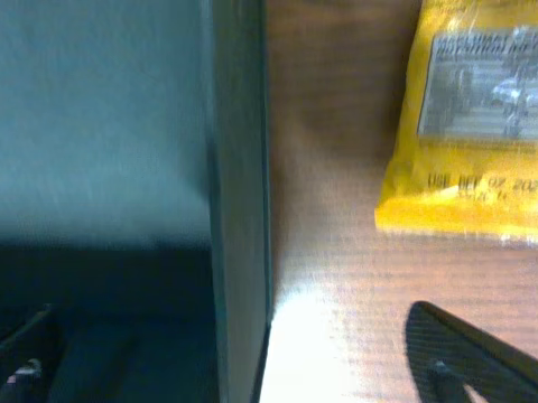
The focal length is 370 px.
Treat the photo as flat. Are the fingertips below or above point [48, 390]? above
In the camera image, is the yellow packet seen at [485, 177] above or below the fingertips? above
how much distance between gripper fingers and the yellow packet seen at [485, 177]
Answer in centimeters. 8.6 centimeters
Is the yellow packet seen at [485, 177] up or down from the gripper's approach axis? up
